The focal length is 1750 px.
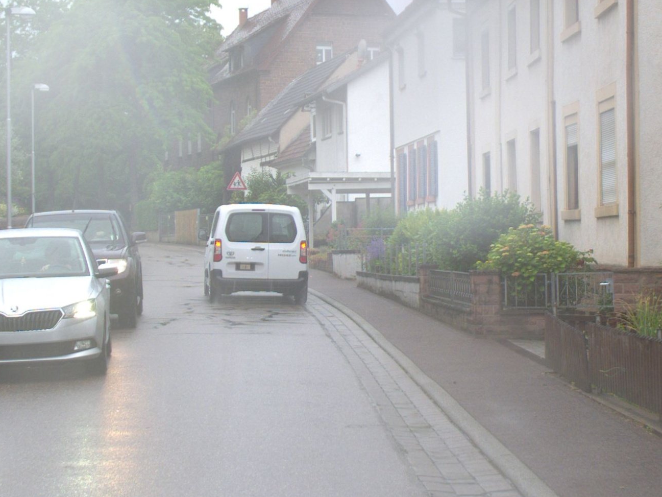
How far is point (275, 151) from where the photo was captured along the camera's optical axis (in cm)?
7994

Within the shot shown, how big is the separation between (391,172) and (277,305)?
22.3 metres

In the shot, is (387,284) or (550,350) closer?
(550,350)

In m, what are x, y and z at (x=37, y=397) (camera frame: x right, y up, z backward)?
(-2.78, -1.40, -16.52)

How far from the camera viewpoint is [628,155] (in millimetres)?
22880

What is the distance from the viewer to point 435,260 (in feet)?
95.5

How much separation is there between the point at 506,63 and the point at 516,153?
2.45m

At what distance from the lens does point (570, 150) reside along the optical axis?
27021mm

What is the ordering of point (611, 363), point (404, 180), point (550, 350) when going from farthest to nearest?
point (404, 180) → point (550, 350) → point (611, 363)

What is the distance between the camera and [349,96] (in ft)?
207

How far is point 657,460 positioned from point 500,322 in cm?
1056

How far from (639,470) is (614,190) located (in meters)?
13.5

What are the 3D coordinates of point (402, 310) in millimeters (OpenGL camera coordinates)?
(1129, -967, -27432)

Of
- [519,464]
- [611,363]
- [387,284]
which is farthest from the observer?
[387,284]

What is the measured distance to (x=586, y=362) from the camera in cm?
1519

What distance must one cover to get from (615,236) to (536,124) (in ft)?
25.2

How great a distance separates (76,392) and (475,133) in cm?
2947

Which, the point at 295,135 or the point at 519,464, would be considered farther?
the point at 295,135

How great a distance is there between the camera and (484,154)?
37.5m

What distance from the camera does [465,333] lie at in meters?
22.3

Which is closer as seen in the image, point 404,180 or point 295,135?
point 404,180

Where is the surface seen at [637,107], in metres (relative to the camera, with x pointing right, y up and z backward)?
(3.83, 1.75, -21.93)

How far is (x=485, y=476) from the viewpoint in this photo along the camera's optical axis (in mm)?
10631
